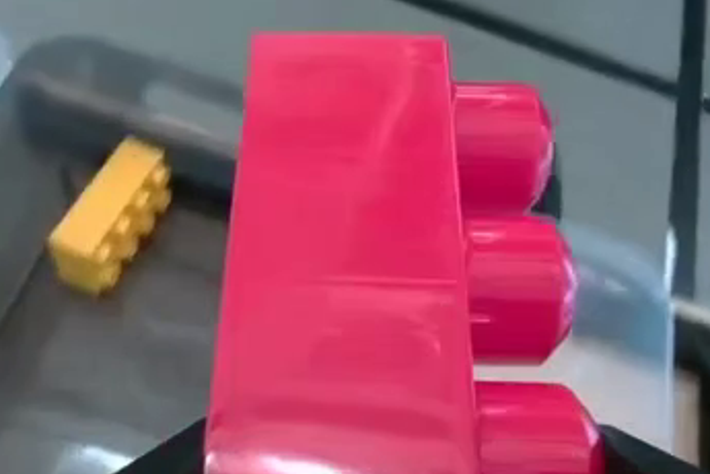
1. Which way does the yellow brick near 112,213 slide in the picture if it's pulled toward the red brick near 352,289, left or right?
right
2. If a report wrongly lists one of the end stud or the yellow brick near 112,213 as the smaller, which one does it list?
the yellow brick
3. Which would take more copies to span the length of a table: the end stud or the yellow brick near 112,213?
the end stud
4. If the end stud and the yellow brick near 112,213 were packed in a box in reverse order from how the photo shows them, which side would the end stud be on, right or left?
left
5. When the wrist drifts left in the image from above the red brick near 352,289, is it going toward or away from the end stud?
away from
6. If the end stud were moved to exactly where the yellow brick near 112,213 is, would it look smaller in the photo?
yes
